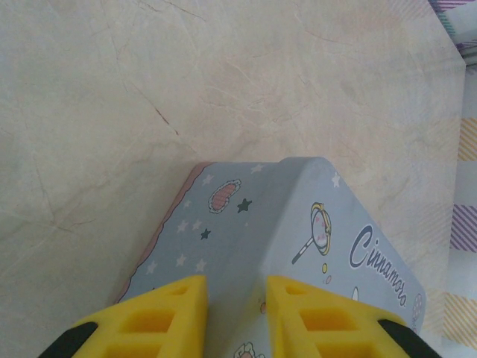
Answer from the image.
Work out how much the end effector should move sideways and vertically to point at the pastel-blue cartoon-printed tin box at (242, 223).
0.2 cm right and 1.0 cm up
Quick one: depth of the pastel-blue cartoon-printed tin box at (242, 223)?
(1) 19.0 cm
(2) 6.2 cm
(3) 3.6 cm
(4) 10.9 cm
4
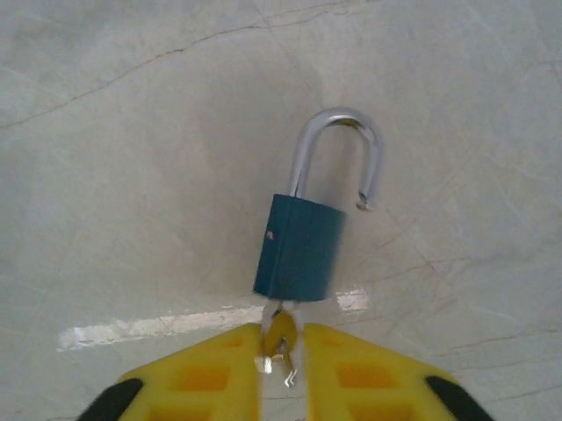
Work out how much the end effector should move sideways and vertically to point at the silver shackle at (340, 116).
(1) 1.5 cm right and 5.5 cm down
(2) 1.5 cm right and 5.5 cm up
2
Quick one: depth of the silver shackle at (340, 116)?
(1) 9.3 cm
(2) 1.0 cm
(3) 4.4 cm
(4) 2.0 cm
1
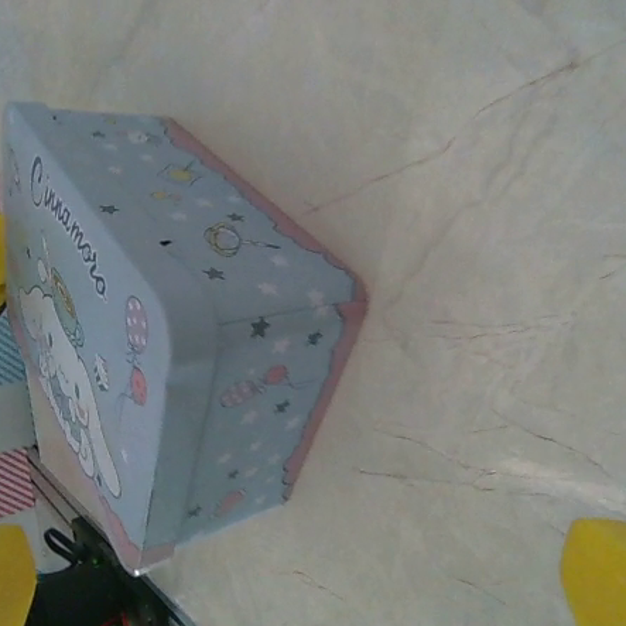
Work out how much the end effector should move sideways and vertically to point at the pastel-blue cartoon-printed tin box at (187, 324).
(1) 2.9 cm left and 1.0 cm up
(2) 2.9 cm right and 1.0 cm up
1
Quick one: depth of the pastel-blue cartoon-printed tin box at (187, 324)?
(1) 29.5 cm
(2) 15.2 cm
2
